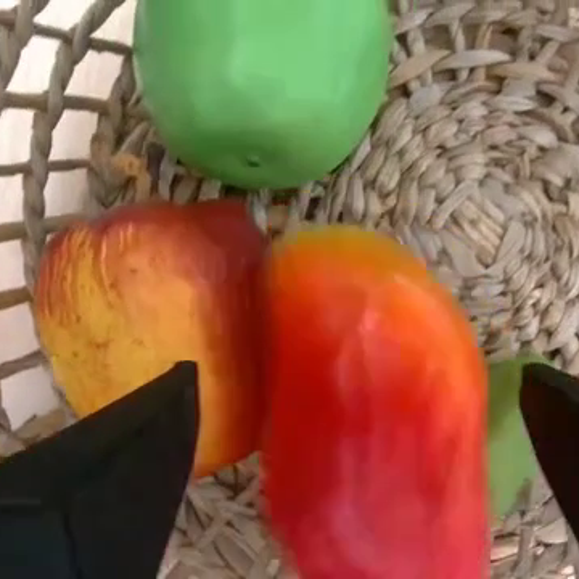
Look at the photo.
If the camera pans right, will the yellow-red apple drift toward the middle of the frame?
A: no B: yes
Answer:
A
To shift the view from the green fruit located at (261, 69) toward the yellow-red apple, should the camera pan left or right?
A: right B: left
Answer:
B
Ranked by vertical place in the image, with rank 1 nearest the top edge, which of the yellow-red apple or the green fruit located at (261, 69) has the higher-numbered rank?
A: the green fruit B: the yellow-red apple
Answer:
B
